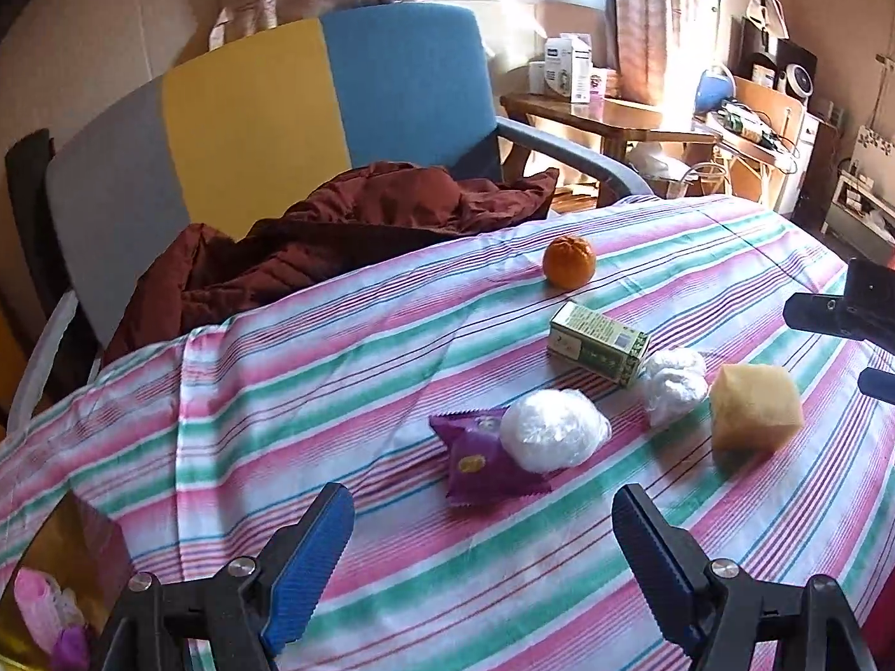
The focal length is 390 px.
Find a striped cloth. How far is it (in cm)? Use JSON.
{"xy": [492, 633], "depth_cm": 16.7}
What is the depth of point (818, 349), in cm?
29.9
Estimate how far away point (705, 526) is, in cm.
19.9
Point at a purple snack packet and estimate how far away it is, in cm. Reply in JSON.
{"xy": [485, 475], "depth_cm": 20.4}
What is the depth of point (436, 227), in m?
0.48
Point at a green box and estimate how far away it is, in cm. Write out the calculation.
Pixel: (587, 338)
Opposite edges: (550, 322), (641, 362)
Apparent size = sqrt((641 - 550)**2 + (362 - 322)**2) = 99 px
Real size ~ 7.1 cm
Depth = focal length * real size / apparent size = 390 * 7.1 / 99 = 28.0 cm
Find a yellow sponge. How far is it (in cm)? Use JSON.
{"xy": [753, 401], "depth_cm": 21.9}
